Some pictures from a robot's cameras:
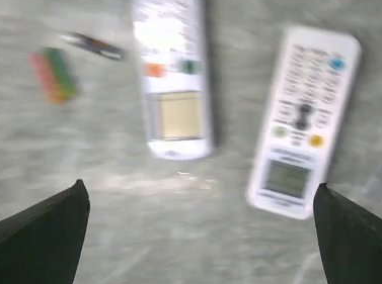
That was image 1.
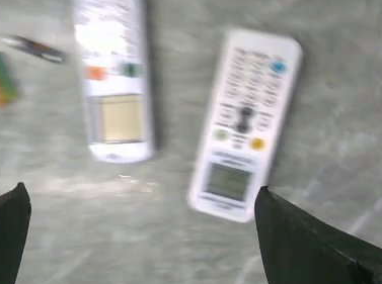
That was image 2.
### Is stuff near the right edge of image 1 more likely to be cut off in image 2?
no

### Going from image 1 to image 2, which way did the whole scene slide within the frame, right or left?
left

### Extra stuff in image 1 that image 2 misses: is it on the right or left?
left

